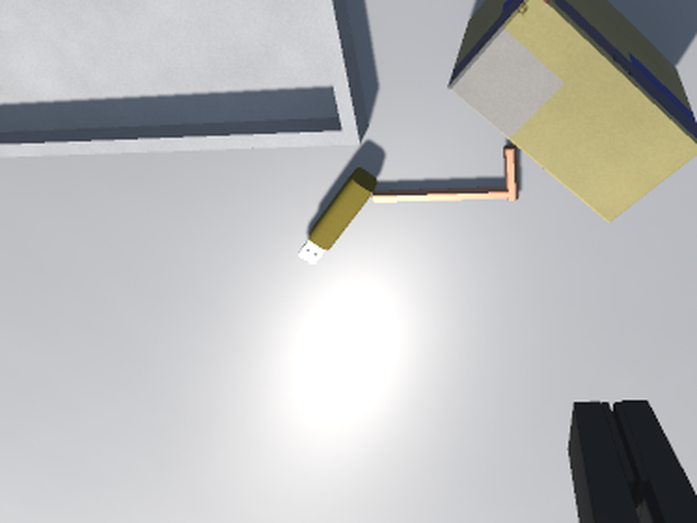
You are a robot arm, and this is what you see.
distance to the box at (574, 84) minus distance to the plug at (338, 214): -101 mm.
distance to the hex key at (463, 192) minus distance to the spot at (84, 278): -90 mm.
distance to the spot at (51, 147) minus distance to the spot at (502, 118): 103 mm.
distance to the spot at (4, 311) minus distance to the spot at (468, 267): 96 mm.
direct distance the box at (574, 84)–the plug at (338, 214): 121 mm.
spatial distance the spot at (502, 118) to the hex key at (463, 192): 80 mm.
